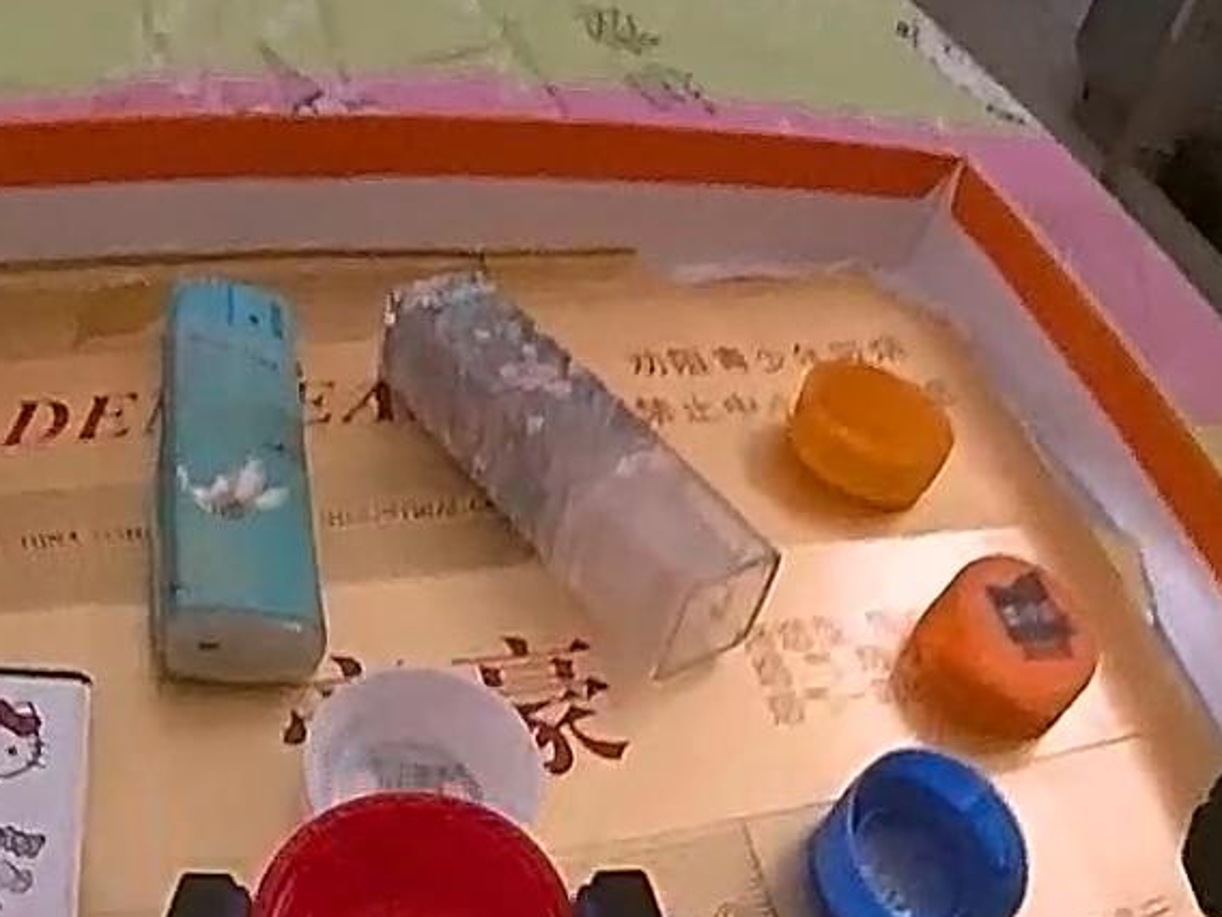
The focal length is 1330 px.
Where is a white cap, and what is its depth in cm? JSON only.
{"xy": [420, 748], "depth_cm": 17.0}
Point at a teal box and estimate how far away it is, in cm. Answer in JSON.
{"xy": [233, 511], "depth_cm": 18.6}
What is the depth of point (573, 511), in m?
0.20
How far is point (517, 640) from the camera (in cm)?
19.6
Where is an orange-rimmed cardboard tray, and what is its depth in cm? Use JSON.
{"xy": [222, 160], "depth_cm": 23.4}
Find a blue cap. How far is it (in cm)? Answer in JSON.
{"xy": [921, 859], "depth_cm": 17.6}
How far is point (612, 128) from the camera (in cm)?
25.0
